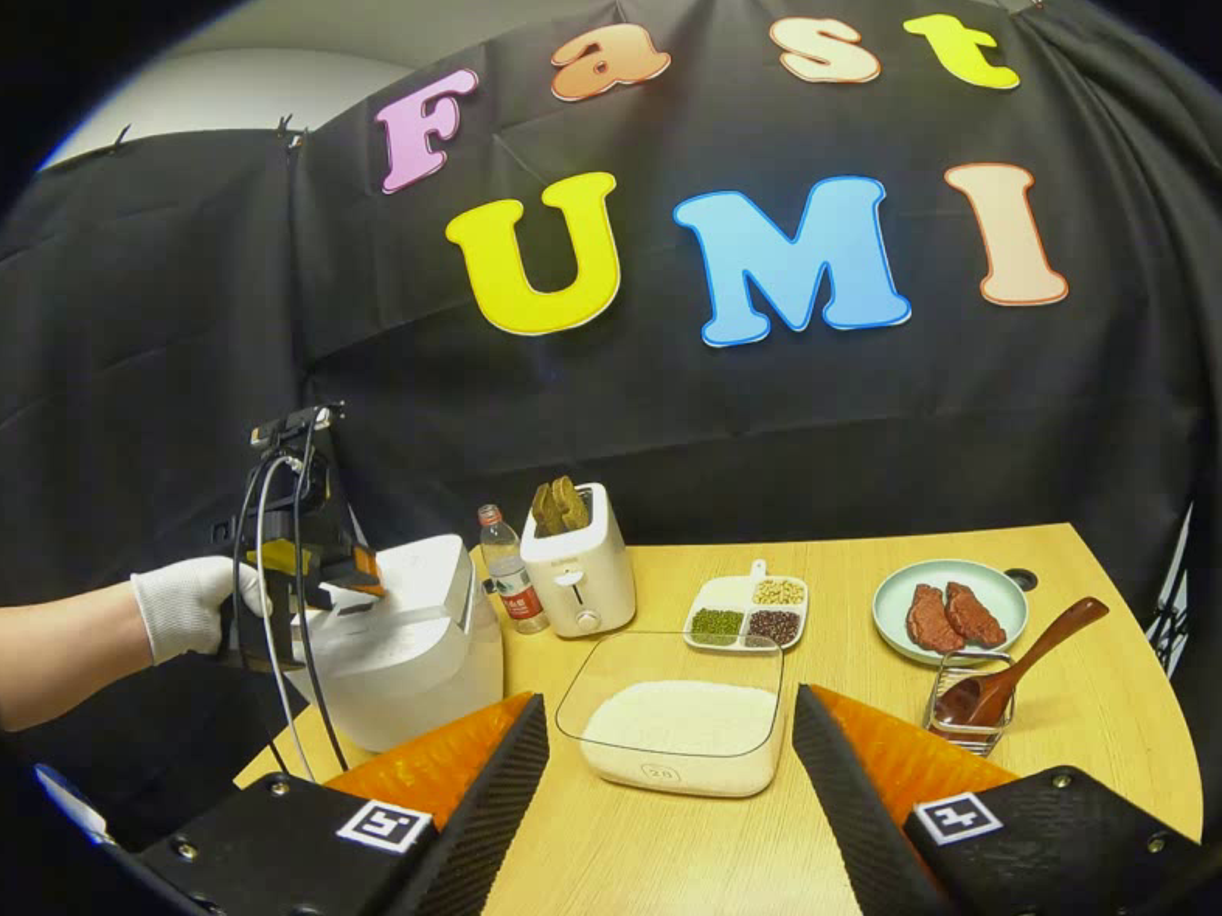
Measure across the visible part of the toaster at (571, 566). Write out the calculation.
True span ~ 12.9 cm
Opposite edges: (533, 580), (624, 548)
Apparent span = sqrt((624 - 533)**2 + (580 - 548)**2) = 96 px
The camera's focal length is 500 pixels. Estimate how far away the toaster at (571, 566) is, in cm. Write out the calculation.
Distance = focal length * true span / apparent span = 500 * 12.9 / 96 = 67.2 cm
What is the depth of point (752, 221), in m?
0.686
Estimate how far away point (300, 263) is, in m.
0.819
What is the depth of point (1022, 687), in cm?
40.9
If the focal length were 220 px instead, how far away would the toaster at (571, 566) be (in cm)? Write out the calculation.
Distance = focal length * true span / apparent span = 220 * 12.9 / 96 = 29.6 cm
